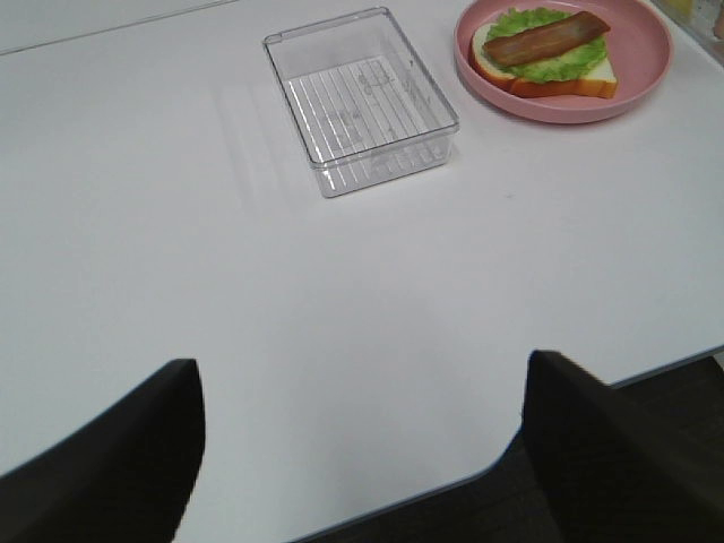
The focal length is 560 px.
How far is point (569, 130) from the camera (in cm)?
52.8
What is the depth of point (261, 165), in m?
0.53
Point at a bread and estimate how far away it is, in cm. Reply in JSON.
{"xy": [600, 84], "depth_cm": 53.3}
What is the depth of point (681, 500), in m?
0.07
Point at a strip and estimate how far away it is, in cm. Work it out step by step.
Location: (549, 40)
Edges: (491, 58), (604, 22)
Size in the image = sqrt((604 - 491)^2 + (58 - 22)^2) = 119 px
Real size: about 12.1 cm
Depth = focal length * real size / size in the image = 560 * 12.1 / 119 = 56.9 cm
